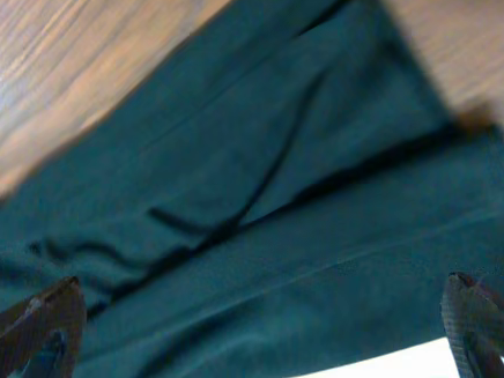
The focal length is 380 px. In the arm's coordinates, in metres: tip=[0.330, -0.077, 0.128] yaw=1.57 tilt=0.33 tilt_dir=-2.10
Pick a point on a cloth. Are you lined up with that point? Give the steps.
Cloth: pixel (261, 214)
Going straight down, the gripper lands at: (327, 170)
Offset right in the image ≈ -0.040 m
Offset up in the image ≈ -0.033 m
Image right, in the arm's axes = (cos(yaw), sin(yaw)) = (cos(1.57), sin(1.57)) = (0.001, 1.000)
Image up, in the arm's axes = (-sin(yaw), cos(yaw)) = (-1.000, 0.001)
Move = offset right × image right + offset up × image up = -0.040 × (0.001, 1.000) + (-0.033) × (-1.000, 0.001) = (0.033, -0.040) m
Target = tip + move = (0.330, -0.077) + (0.033, -0.040) = (0.363, -0.117) m
Length of the move = √(0.033² + (-0.040)²) = 0.052 m
Lined up (within 0.02 m)? 0.052 ≥ 0.02, so no
